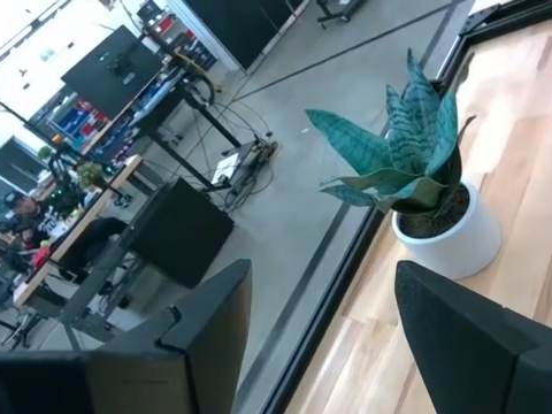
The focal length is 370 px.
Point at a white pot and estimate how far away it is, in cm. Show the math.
Position in the image: (454, 253)
Edge pixels: (411, 253), (492, 217)
Apparent size = √((492 - 411)² + (253 - 217)²) = 89 px
True size ≈ 9.3 cm
Depth = focal length × true size / apparent size = 370 × 9.3 / 89 = 38.7 cm
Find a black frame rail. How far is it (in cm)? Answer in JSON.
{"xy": [500, 18], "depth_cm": 69.4}
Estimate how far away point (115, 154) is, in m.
3.282
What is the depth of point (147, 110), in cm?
282.3
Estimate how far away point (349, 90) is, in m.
2.902
